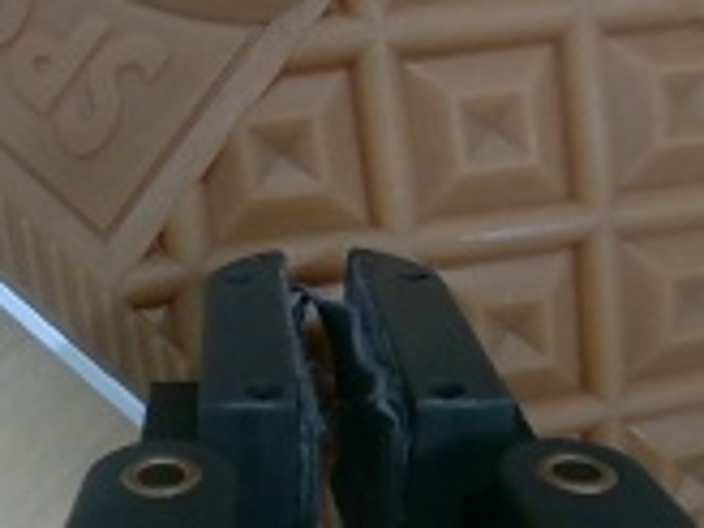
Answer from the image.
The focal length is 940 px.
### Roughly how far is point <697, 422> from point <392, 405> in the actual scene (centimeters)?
8.7 cm.

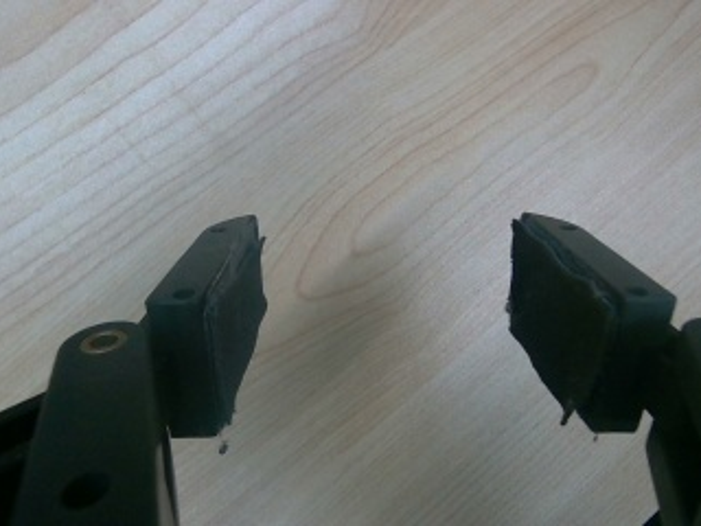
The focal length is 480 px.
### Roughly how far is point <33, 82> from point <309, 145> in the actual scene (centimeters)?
8.8 cm.

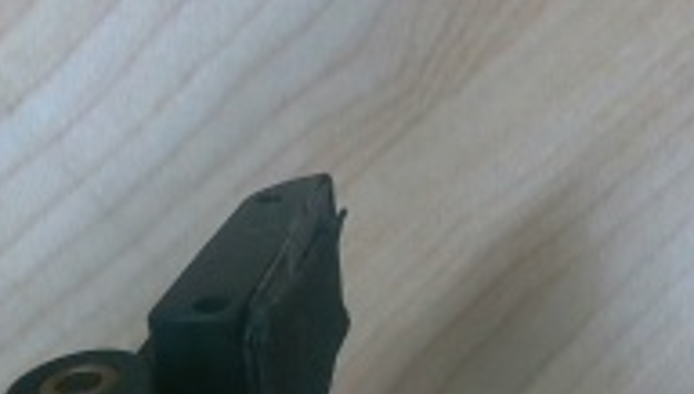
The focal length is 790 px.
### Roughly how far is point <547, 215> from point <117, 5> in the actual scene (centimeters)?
9.2 cm.

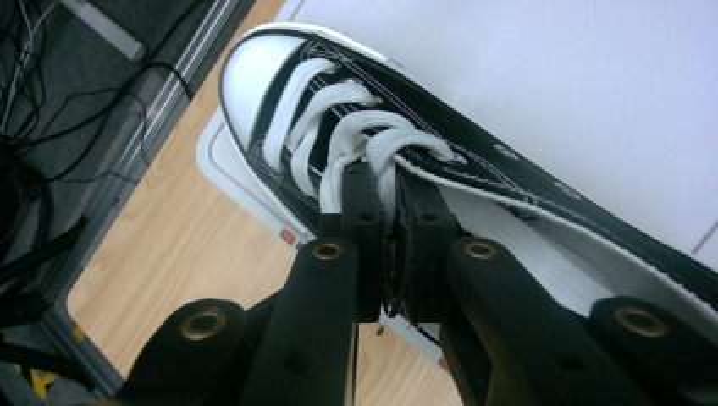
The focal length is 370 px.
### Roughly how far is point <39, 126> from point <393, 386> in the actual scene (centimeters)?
185.3 cm.

